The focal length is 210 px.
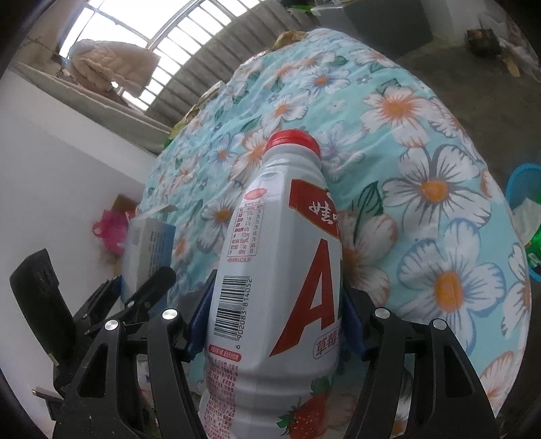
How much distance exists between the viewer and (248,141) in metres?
0.228

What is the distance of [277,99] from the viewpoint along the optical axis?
0.230 meters

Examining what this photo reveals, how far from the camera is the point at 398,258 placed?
0.326 feet

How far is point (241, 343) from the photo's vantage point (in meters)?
0.068

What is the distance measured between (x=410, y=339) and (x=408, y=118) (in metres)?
0.146

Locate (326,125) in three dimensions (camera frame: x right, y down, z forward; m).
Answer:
(0.044, -0.085, 0.164)

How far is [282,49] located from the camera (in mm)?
296

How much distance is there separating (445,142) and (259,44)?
2.261 m

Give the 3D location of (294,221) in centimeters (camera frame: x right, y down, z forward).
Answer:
(0.8, 0.0, 8.8)

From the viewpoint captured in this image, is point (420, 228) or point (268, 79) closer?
point (420, 228)

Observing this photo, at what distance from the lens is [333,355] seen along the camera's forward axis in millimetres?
75

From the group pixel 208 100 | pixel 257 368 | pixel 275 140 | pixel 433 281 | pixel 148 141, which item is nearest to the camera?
pixel 257 368

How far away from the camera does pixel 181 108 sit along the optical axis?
1.932 meters

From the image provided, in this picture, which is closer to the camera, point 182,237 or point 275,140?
point 275,140

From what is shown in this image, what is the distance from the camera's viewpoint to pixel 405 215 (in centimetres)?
10.4

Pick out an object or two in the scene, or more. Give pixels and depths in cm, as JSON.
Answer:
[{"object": "white plastic drink bottle", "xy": [280, 287], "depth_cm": 7.5}]

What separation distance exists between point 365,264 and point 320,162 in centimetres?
7.0

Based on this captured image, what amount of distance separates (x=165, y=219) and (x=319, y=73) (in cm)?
30.9
